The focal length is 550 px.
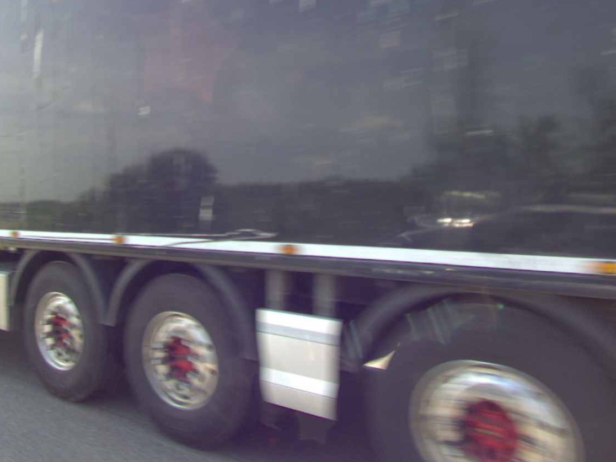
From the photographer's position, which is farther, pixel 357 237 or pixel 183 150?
pixel 183 150

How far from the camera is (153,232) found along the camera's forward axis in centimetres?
325

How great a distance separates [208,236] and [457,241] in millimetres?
1328

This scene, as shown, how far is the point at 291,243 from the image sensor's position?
2794mm

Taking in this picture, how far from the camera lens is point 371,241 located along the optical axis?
8.26 ft

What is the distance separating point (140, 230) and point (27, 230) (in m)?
1.27

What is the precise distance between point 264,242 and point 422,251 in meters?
0.83

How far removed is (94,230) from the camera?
353 centimetres

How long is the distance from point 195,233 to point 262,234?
0.47m

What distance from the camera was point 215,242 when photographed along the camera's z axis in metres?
3.05

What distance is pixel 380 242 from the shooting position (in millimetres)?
2497

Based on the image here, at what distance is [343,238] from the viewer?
2584 millimetres

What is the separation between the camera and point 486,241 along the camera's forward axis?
91.9 inches

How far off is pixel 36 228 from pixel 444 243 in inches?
118

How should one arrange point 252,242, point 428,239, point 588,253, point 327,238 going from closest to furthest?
point 588,253, point 428,239, point 327,238, point 252,242

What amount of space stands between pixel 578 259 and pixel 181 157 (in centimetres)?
201

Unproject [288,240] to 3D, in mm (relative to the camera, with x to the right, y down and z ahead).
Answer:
(-100, 45, 2787)

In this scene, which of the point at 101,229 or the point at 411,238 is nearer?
the point at 411,238

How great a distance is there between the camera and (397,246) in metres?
2.48

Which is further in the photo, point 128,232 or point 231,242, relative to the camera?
point 128,232

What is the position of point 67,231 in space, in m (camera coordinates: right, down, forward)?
(-1.68, 0.01, 3.64)

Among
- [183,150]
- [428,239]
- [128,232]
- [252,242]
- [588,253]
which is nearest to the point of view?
[588,253]

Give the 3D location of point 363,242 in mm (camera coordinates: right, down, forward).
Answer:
(238, 47, 2533)
